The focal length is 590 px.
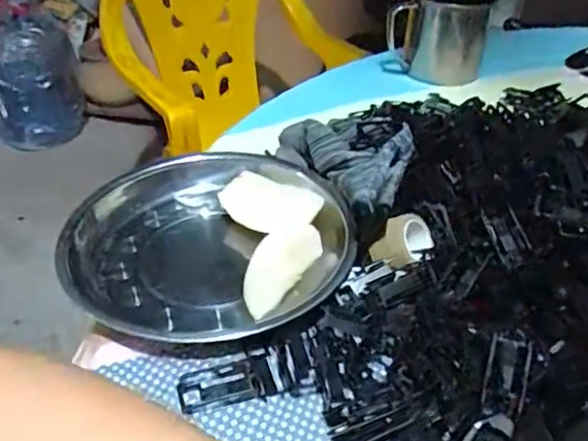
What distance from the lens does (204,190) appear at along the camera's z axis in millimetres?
453

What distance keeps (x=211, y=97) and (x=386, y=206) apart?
4.342 feet

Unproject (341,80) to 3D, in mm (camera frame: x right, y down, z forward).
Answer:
(57, -165, 699)

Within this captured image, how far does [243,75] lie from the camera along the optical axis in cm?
160.8

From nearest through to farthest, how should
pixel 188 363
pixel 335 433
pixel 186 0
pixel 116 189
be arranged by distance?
pixel 335 433
pixel 188 363
pixel 116 189
pixel 186 0

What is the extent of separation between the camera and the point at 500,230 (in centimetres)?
36.8

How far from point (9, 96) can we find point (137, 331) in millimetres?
2105

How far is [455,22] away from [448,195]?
0.327 m

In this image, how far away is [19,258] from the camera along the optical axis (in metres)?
1.865

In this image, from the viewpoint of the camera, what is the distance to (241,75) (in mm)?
1605

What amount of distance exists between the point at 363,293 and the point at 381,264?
2.2 cm

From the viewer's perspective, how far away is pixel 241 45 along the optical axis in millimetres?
1587

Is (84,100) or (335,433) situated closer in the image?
(335,433)

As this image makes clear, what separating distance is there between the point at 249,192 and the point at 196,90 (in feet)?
4.002

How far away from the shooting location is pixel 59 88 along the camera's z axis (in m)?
2.236

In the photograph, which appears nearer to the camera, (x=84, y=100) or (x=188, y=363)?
(x=188, y=363)

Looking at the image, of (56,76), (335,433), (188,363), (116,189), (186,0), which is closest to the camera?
(335,433)

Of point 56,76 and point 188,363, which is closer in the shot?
point 188,363

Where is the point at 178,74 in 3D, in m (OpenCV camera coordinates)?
(-0.296, -0.376, 1.523)

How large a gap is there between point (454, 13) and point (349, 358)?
1.494 feet

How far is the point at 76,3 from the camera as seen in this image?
2.490 meters

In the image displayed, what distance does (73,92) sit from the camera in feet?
7.388

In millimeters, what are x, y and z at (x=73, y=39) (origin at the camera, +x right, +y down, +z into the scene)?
(-945, -777, 2540)
